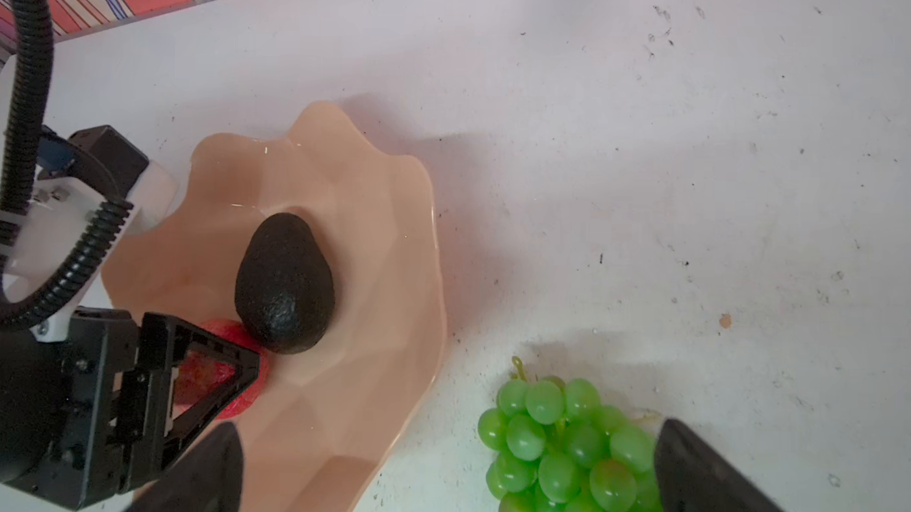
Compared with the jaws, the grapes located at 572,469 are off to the right.
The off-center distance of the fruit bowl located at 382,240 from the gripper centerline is 41 mm to the left.
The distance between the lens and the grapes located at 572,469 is 195 mm.
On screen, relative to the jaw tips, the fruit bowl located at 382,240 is higher.
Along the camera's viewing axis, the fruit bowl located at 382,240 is 304 mm out.
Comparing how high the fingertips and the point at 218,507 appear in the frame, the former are higher.
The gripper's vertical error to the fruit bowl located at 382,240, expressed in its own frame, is 76 mm down.
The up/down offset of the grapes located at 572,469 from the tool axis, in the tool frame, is 103 mm down.
